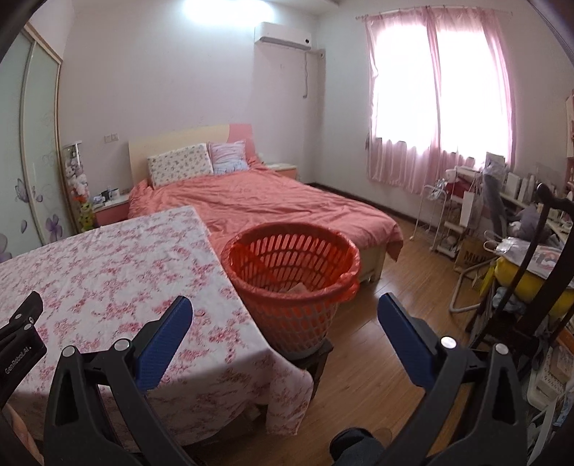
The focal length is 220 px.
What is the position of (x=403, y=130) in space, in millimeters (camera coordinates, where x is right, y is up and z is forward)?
(1285, 1134, 2046)

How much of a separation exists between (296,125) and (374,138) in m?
1.154

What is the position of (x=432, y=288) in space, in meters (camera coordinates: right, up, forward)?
(1.047, -0.394, 1.324)

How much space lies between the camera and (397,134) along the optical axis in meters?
2.126

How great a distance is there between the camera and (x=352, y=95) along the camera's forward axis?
2470 mm

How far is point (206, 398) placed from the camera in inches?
8.54

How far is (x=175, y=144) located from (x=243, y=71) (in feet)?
4.137

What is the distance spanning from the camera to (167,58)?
163.9cm

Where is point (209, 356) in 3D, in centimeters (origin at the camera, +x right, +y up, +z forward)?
(-9.0, -14.4, 22.1)

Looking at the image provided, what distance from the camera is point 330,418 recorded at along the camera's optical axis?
642mm

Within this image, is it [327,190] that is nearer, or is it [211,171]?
[211,171]

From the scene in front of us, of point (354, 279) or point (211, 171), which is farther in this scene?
point (211, 171)

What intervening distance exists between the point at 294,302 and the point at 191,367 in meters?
0.182

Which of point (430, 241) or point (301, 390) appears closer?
point (301, 390)

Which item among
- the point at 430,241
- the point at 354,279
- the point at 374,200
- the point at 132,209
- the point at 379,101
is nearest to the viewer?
the point at 354,279

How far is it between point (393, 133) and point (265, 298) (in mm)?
2532

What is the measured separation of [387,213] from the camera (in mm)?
2573

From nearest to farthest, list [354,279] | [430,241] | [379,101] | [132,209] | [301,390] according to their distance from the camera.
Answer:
[301,390] → [354,279] → [132,209] → [430,241] → [379,101]

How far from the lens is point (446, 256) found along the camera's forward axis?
1658mm

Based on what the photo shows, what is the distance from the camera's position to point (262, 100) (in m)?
2.520

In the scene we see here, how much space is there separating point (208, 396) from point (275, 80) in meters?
3.203

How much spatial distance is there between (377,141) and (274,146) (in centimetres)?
135.7

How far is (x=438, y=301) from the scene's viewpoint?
1.196 metres
